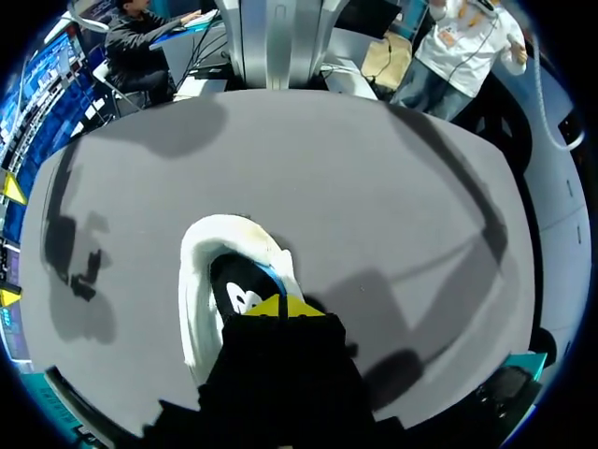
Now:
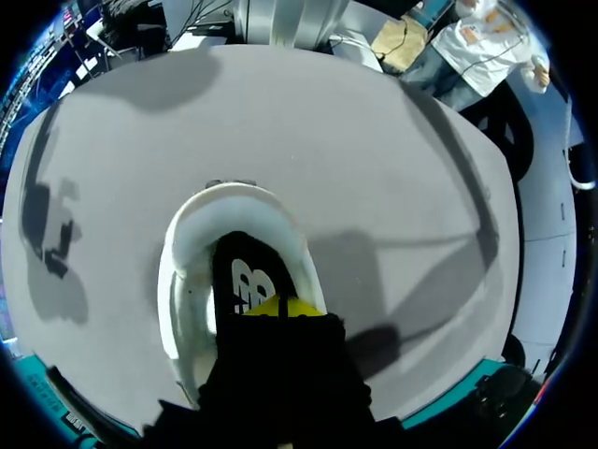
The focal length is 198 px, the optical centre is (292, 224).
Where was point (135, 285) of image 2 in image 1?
[159, 308]
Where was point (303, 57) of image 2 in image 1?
[298, 97]
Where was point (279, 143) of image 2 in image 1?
[283, 179]
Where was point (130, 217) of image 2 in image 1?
[155, 249]
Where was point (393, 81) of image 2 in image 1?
[382, 106]
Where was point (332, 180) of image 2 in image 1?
[332, 206]
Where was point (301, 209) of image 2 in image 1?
[307, 235]
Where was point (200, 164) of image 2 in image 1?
[216, 202]
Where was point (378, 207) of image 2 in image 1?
[379, 225]
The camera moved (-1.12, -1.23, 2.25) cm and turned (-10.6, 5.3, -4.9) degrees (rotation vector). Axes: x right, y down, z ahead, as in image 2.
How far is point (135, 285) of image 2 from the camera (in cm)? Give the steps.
In image 1: (159, 308)
Lens distortion: too large to triangulate
Depth ≈ 14.0 cm
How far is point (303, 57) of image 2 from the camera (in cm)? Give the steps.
In image 1: (298, 97)
Lens distortion: too large to triangulate
Depth ≈ 21.7 cm
